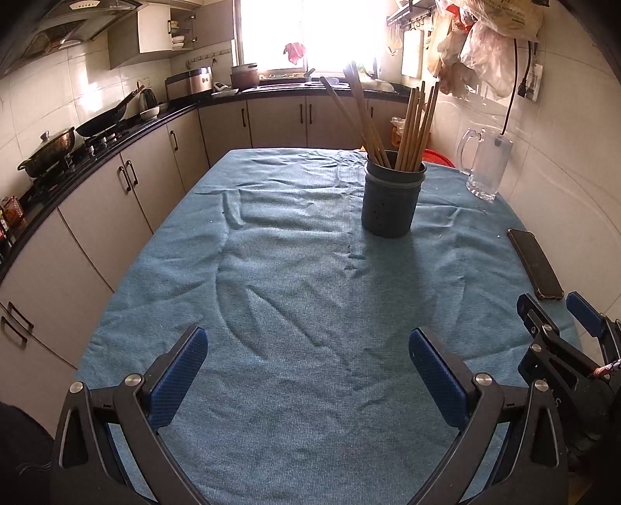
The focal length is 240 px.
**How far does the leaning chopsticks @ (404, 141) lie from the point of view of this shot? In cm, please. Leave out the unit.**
29.2

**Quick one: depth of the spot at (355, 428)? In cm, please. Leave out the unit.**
16.1

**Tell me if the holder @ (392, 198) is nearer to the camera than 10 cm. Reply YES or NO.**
NO

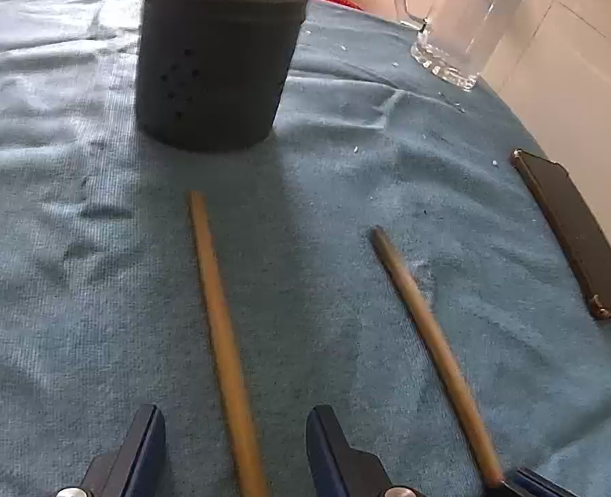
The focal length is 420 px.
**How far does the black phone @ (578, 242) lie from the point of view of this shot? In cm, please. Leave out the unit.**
28.7

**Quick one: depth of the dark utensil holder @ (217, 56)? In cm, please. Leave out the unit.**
16.4

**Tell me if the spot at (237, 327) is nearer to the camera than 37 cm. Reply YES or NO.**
YES

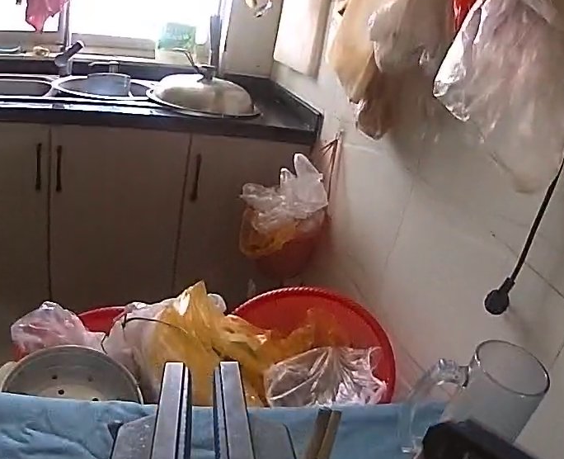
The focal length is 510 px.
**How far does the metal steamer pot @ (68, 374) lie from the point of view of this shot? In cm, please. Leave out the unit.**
76.1

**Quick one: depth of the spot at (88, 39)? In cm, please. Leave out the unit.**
169.5

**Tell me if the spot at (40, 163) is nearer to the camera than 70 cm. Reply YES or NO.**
NO

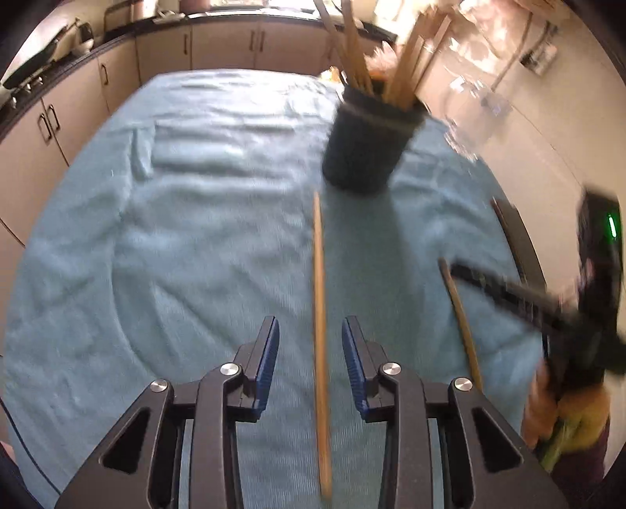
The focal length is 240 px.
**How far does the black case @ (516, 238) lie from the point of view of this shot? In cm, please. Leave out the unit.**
27.7

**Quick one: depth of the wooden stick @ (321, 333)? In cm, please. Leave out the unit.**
16.1

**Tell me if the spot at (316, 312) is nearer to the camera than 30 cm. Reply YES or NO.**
YES

